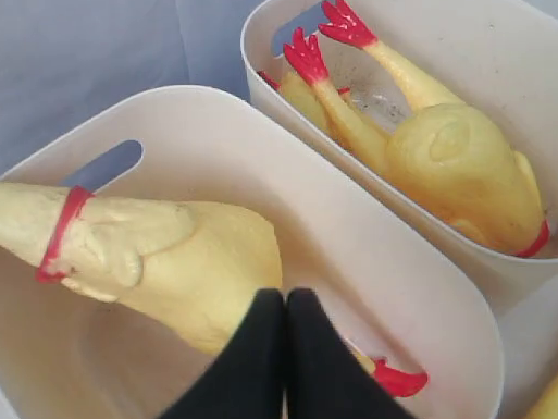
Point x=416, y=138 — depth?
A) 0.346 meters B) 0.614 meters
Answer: A
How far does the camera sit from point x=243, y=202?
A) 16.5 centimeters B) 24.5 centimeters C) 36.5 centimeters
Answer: C
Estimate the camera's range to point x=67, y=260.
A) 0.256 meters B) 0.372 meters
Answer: A
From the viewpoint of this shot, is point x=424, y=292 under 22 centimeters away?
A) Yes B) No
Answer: B
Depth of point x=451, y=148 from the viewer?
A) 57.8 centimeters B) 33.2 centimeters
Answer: B
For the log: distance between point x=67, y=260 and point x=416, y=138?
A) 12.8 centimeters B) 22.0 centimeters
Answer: B
